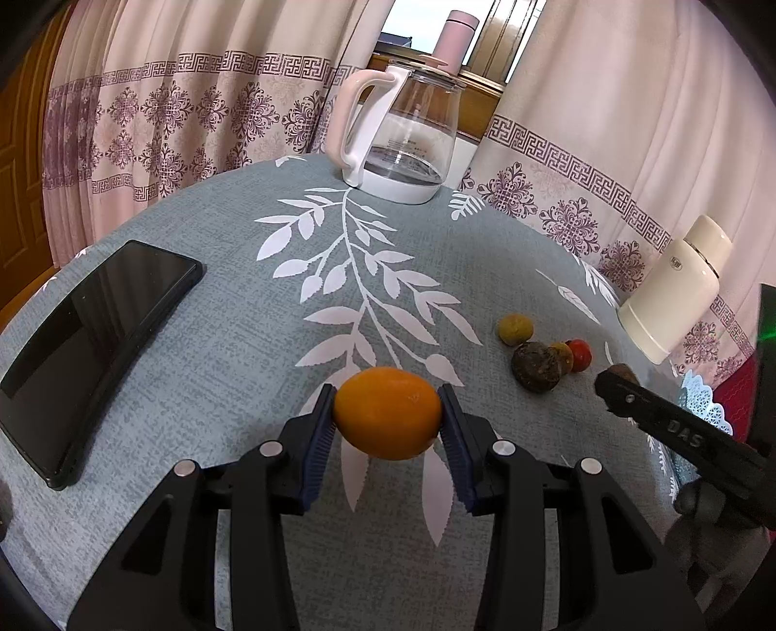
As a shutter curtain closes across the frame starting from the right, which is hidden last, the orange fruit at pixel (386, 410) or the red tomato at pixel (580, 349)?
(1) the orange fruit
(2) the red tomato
1
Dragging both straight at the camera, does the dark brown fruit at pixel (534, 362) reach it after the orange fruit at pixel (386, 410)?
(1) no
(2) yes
2
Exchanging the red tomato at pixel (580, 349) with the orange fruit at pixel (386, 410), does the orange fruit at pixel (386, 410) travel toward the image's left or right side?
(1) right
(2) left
1
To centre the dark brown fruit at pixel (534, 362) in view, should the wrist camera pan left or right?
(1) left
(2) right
2
